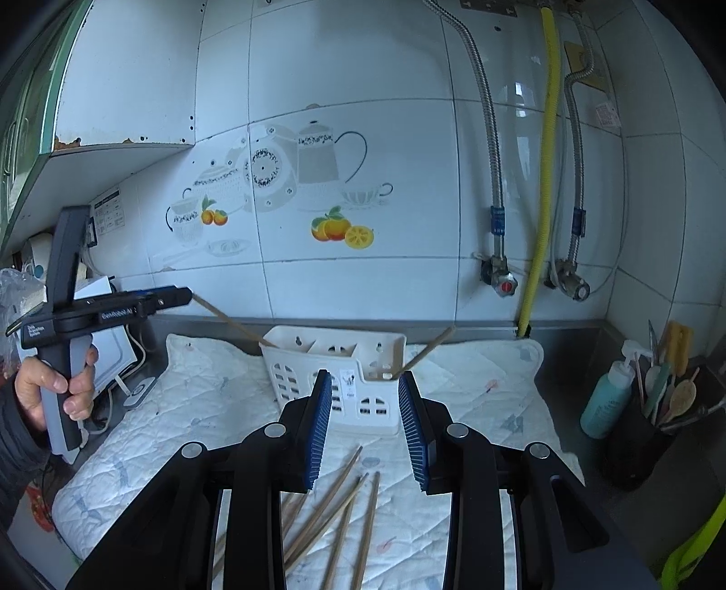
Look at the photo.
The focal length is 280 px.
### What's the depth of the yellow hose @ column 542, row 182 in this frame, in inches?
11.6 in.

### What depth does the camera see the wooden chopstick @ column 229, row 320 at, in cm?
51.9 cm.

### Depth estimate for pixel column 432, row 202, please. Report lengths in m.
0.387 m.

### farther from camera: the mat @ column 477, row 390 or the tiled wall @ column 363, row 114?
The mat.

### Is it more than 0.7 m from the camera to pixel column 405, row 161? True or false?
False.

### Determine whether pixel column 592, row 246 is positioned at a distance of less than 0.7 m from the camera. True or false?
True.

